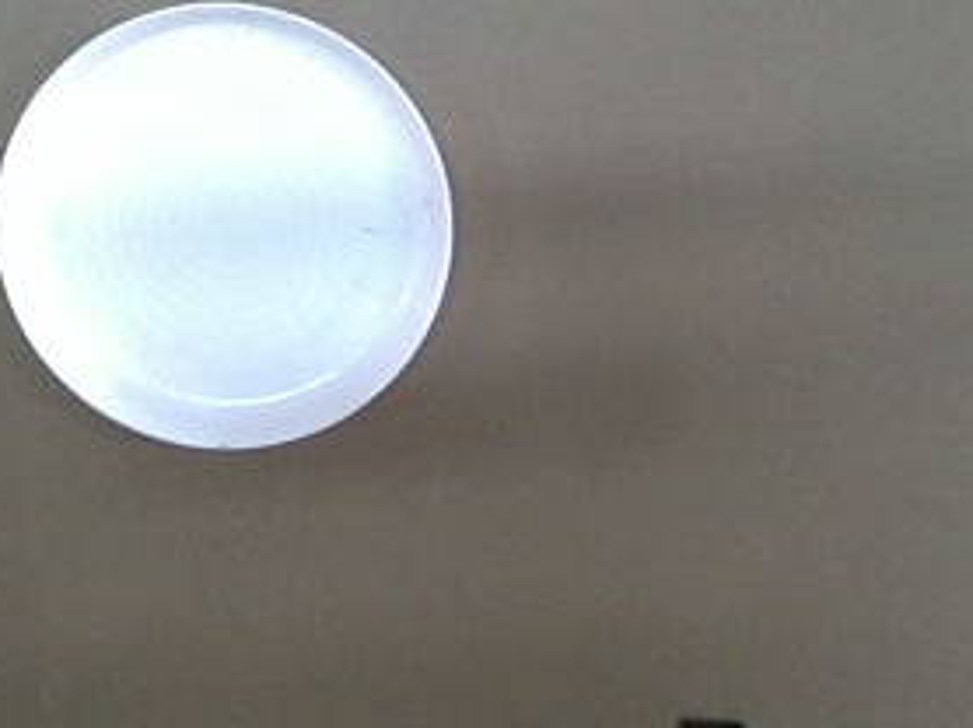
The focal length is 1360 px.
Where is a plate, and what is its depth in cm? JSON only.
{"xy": [218, 218], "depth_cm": 56.4}
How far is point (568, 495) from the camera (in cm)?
59.8
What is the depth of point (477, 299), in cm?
57.8
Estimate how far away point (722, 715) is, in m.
0.623
